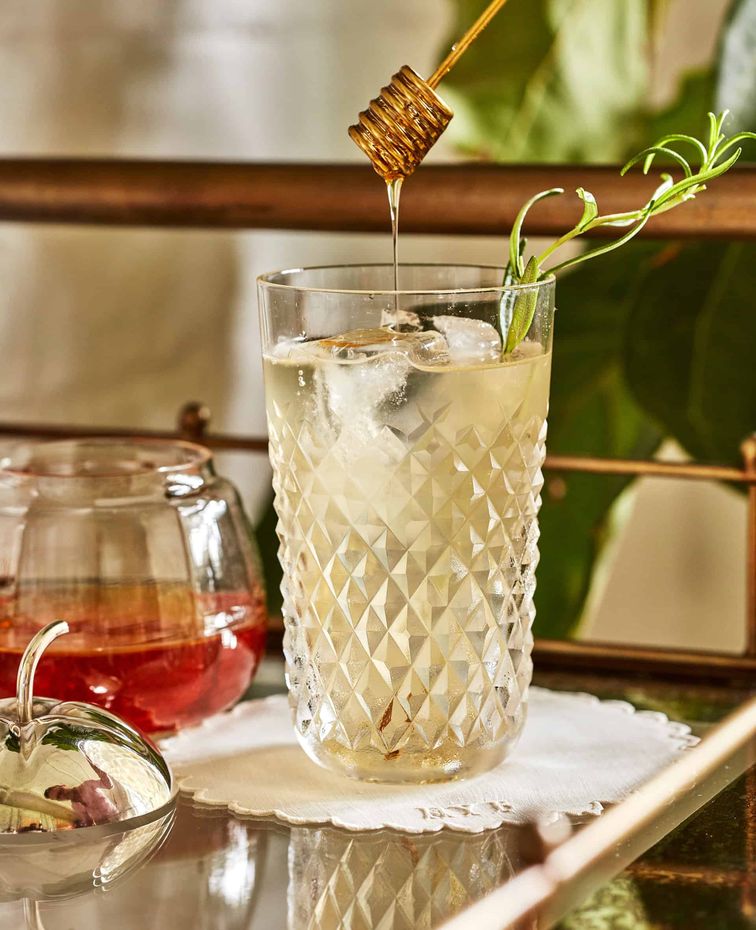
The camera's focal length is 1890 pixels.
Q: Quick one: depth of the green rosemary leaf @ (x=619, y=219)?
(A) 11.8 centimeters (B) 51.9 centimeters (C) 24.7 centimeters
A: B
Q: How far from the camera would you say the cut crystal glass tumbler is?
(A) 50.9 centimeters (B) 111.6 centimeters (C) 165.1 centimeters (D) 75.4 centimeters
A: A
Q: Please tell me the depth of the white scalloped napkin as seen from the camera.
(A) 51.9 centimeters (B) 24.1 centimeters
A: A
Q: Please report the distance between the lens and the point at (x=344, y=725).
(A) 11.0 centimeters (B) 23.9 centimeters (C) 5.0 centimeters (D) 52.3 centimeters
A: D
Q: How far apart, point to point, are the cut crystal glass tumbler @ (x=407, y=511) and the point at (x=160, y=676)?
(A) 9.7 centimeters (B) 42.6 centimeters (C) 20.3 centimeters
A: A
Q: Less than 80 centimeters between the lens and the point at (x=507, y=301)?
(A) Yes (B) No
A: A
Q: Please tell me the depth of the point at (x=160, y=676) as seen from the camera.
(A) 78.5 centimeters (B) 38.8 centimeters (C) 55.2 centimeters (D) 27.3 centimeters
A: C
